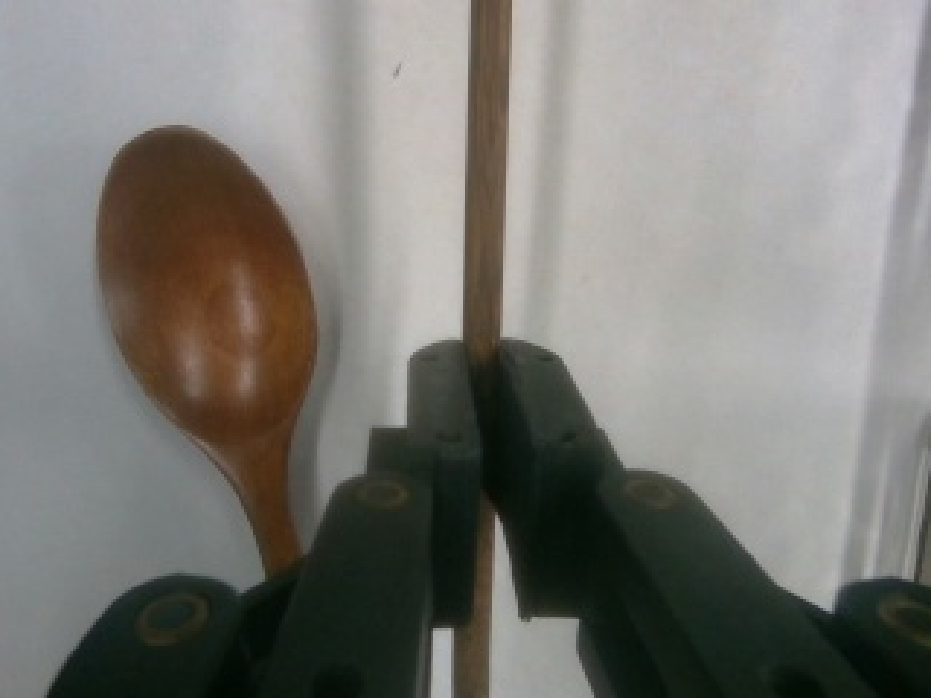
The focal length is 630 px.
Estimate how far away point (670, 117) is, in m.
0.157
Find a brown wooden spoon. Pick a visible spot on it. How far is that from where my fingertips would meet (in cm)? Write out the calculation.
Where the fingertips would meet: pixel (474, 386), depth ≈ 11.2 cm
Brown wooden spoon: pixel (208, 318), depth ≈ 12.5 cm
Forward = object depth − fingertip depth = 12.5 − 11.2 = 1.3 cm
Right of the fingertips ≈ -5.2 cm
Down from the fingertips ≈ -1.3 cm
Straight-line distance = √(forward² + right² + down²) = √(1.3² + (-5.2)² + (-1.3)²) = 5.5 cm
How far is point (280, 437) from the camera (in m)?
0.137
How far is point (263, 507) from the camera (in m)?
0.137
